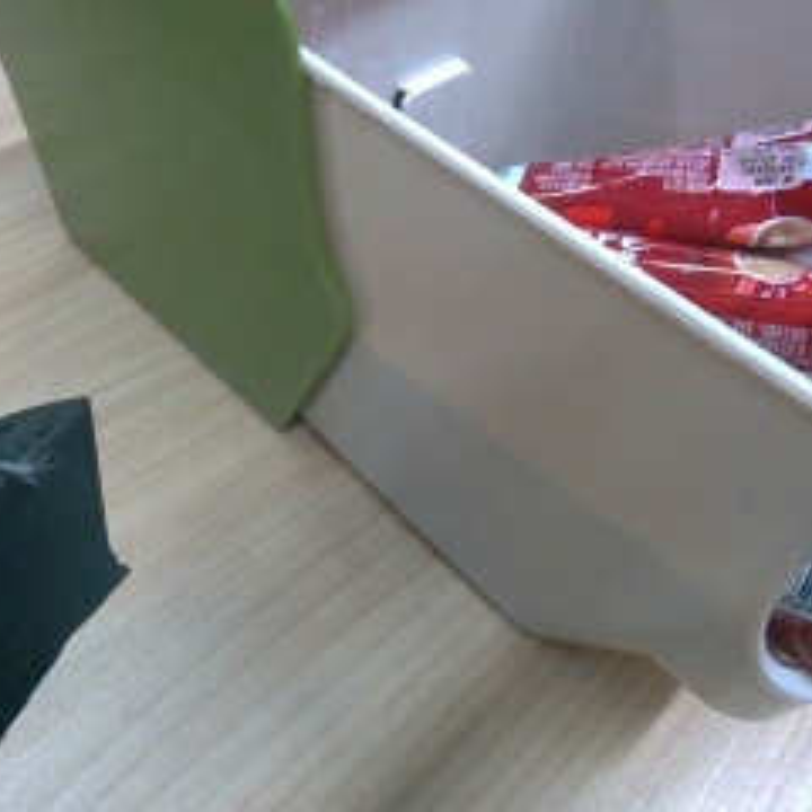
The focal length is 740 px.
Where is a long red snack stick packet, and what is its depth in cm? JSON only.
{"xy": [779, 194], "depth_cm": 14.8}
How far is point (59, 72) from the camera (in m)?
0.186
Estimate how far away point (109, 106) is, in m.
0.174
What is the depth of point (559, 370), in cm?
9.9
